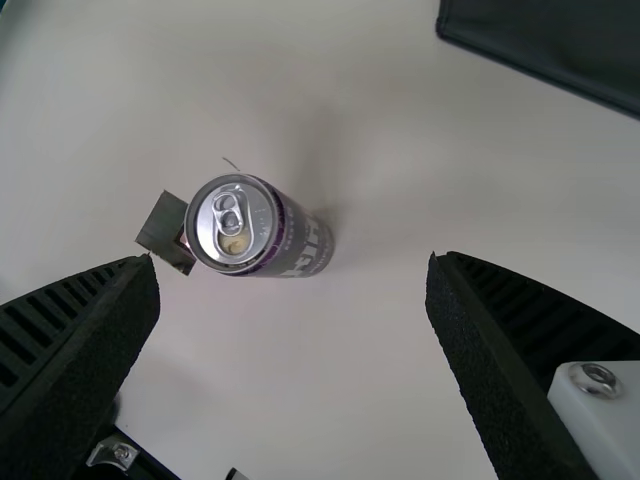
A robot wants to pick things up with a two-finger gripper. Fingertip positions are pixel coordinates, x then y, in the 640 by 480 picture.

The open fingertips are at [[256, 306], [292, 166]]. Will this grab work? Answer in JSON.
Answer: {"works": true}

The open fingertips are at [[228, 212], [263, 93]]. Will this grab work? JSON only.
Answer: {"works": false, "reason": "finger_hits_object"}

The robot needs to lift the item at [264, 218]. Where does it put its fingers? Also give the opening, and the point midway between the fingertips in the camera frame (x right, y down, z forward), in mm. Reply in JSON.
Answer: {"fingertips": [[233, 291], [273, 169]], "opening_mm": 77, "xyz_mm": [-41, -6, 236]}

